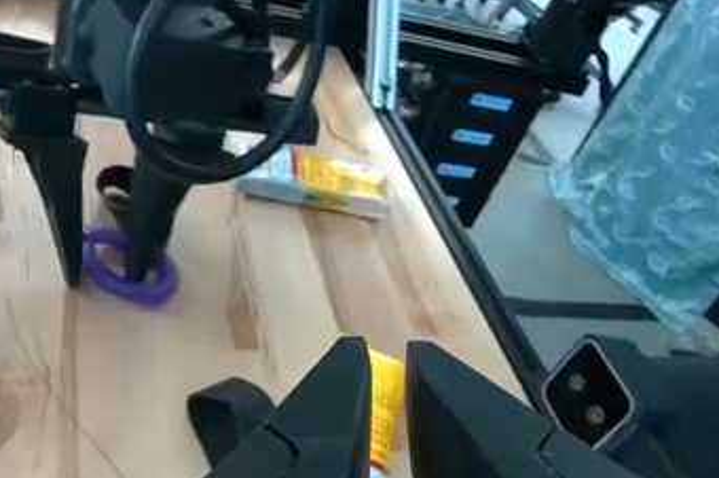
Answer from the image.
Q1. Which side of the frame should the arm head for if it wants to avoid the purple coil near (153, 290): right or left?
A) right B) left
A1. A

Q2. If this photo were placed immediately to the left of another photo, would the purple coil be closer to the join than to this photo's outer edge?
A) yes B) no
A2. B

